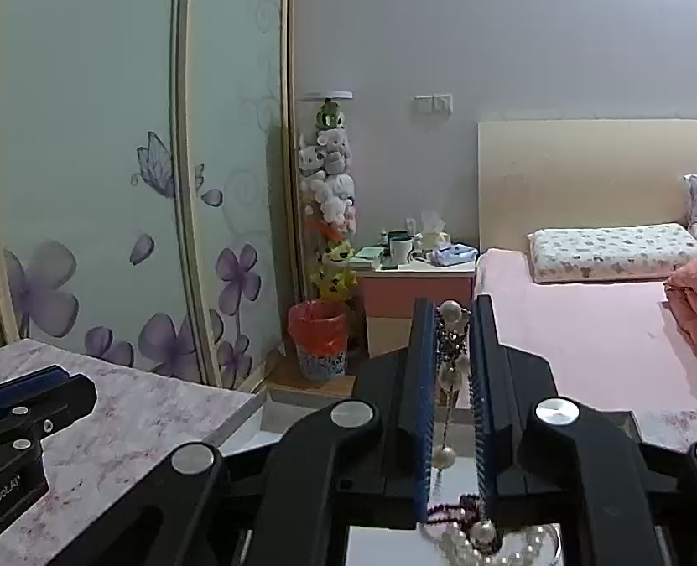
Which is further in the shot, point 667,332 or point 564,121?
point 564,121

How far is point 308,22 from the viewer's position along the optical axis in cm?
221.9

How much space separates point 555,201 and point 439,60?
0.80 metres

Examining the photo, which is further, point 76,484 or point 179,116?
point 179,116

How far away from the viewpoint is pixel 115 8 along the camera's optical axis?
1214 millimetres

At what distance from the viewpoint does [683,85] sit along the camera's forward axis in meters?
1.78

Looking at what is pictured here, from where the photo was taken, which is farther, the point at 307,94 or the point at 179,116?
the point at 307,94

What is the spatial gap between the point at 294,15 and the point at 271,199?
2.922 feet

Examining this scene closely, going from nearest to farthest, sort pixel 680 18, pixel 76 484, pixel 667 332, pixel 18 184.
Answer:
pixel 76 484
pixel 18 184
pixel 667 332
pixel 680 18

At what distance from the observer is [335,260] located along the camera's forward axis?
220.8 cm

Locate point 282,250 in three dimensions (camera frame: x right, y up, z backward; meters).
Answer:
(-0.307, 0.144, -2.386)

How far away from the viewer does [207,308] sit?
177.0cm

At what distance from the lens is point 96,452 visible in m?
0.42

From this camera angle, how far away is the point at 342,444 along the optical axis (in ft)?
0.26

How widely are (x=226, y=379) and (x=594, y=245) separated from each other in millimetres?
1455

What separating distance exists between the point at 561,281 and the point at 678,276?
18.69 inches

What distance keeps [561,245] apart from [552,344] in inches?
25.69

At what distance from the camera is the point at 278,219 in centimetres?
232.7

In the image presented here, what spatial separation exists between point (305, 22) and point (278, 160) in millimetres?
674

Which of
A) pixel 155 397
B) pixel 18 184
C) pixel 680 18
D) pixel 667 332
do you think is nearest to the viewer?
pixel 155 397

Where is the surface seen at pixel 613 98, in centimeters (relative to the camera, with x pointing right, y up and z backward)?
(112.3, 77.0, -189.9)

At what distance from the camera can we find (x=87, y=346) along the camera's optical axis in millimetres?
1259

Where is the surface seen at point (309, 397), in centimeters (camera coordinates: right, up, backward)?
(-3.8, -10.5, -46.8)
